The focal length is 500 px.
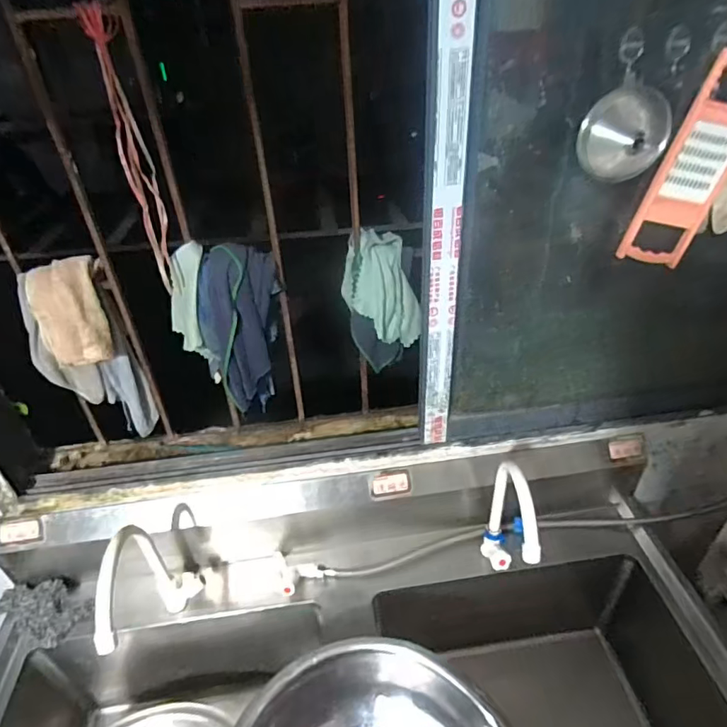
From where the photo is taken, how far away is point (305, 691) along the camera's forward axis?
682 mm

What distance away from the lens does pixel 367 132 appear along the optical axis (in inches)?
27.90

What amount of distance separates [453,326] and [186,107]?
491 mm

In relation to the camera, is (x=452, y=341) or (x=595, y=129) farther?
(x=452, y=341)

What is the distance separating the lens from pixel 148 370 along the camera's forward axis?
91.4cm

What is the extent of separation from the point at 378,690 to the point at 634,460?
61.2cm

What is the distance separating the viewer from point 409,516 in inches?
40.44

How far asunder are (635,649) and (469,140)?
977 mm

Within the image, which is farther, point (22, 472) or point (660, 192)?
point (22, 472)

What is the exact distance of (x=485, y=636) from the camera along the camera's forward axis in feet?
3.440

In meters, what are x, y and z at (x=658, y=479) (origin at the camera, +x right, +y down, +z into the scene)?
(0.626, 0.247, 1.064)

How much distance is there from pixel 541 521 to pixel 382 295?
1.833 ft

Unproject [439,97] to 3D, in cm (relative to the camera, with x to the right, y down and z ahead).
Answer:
(9.1, -31.9, 60.1)

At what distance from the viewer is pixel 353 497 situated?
35.95 inches

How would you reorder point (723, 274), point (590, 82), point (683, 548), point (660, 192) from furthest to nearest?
1. point (683, 548)
2. point (723, 274)
3. point (660, 192)
4. point (590, 82)

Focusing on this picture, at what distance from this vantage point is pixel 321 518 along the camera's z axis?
1000 millimetres

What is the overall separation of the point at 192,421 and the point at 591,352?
76.9 cm

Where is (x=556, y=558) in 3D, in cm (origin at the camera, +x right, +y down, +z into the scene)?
(38.2, 38.6, 99.3)

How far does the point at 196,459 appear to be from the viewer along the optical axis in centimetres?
96.6

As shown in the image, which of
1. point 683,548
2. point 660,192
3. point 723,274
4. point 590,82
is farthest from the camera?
point 683,548

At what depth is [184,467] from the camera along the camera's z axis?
0.947 meters

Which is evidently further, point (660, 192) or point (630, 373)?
point (630, 373)

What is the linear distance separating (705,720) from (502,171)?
96.1cm
